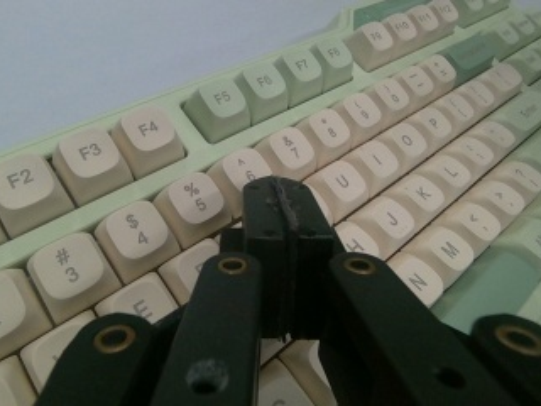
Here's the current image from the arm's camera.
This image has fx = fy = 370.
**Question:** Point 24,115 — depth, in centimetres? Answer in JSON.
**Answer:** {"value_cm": 14.5}

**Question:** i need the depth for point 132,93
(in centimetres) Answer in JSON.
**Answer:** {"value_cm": 16.6}

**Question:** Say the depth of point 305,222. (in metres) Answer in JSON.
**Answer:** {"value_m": 0.079}

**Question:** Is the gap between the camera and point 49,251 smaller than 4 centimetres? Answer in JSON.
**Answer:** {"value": false}

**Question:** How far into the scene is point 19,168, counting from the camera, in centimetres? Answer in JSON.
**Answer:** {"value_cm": 9.0}

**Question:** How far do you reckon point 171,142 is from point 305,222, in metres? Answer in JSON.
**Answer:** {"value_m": 0.054}

